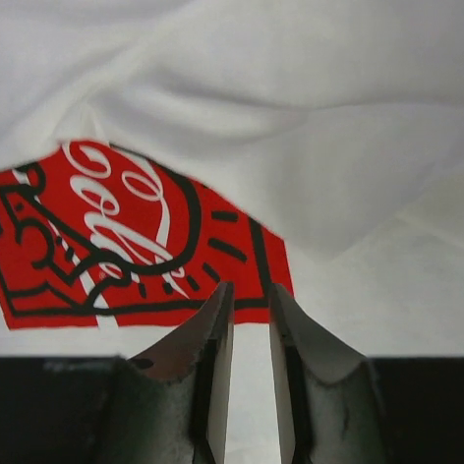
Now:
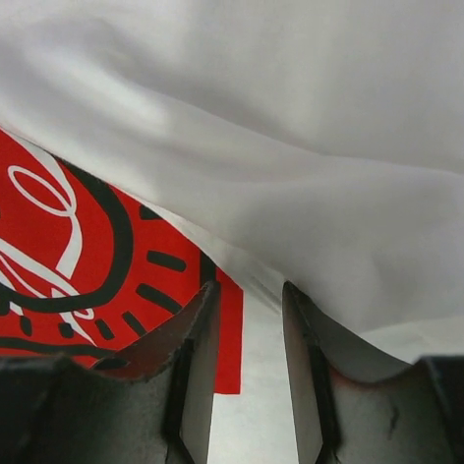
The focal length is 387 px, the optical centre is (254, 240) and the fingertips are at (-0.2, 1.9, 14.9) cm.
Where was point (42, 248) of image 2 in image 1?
[146, 226]
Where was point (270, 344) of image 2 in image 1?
[313, 270]
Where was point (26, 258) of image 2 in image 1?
[137, 236]
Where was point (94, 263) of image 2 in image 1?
[179, 230]
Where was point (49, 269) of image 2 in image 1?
[152, 242]
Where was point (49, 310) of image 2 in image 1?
[155, 273]
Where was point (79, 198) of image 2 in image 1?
[164, 184]
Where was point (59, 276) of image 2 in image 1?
[158, 246]
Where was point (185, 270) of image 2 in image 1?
[238, 220]
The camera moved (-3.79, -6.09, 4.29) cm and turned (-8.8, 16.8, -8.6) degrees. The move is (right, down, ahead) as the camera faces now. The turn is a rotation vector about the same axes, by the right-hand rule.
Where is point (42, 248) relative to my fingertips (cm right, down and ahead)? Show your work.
In image 1: (146, 226)
Lens distortion: small
With the camera's turn undone = (146, 226) rotated by (8.8, -16.8, 8.6) degrees = (13, 131)
Parallax in y = 131 − 248 = -117 px
Pixels from centre = 131 − 240 = -109 px
Depth = (focal length × move down − pixels from centre × move ahead) ÷ parallax = (387 × (-6.09) − (-109) × 4.29) ÷ (-117) = (-2356.83 − (-467.61)) ÷ (-117) = -1889.22 ÷ (-117) = 16.1 cm
Right of the camera = (x − centre x) × depth ÷ focal length = (42 − 254) × 16.1 ÷ 387 = -8.8 cm
Down from the camera = (y − centre y) × depth ÷ focal length = (248 − 240) × 16.1 ÷ 387 = 0.3 cm
From the fingertips = (right, down, depth) − fingertips = (-8.8, 0.3, 16.1) − (-0.2, 1.9, 14.9) = (-8.6, -1.6, 1.2) cm
Is that point where the fingertips would close? no
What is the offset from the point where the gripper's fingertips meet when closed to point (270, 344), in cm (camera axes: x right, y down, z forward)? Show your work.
In image 1: (313, 270)
Lens distortion: small
With the camera's turn undone = (313, 270) rotated by (8.8, -16.8, 8.6) degrees = (198, 210)
Parallax in y = 210 − 344 = -134 px
Pixels from centre = 210 − 240 = -30 px
Depth = (focal length × move down − pixels from centre × move ahead) ÷ parallax = (387 × (-6.09) − (-30) × 4.29) ÷ (-134) = (-2356.83 − (-128.7)) ÷ (-134) = -2228.13 ÷ (-134) = 16.6 cm
Right of the camera = (x − centre x) × depth ÷ focal length = (270 − 254) × 16.6 ÷ 387 = 0.7 cm
Down from the camera = (y − centre y) × depth ÷ focal length = (344 − 240) × 16.6 ÷ 387 = 4.5 cm
From the fingertips = (right, down, depth) − fingertips = (0.7, 4.5, 16.6) − (-0.2, 1.9, 14.9) = (0.9, 2.6, 1.7) cm
Is that point where the fingertips would close? no
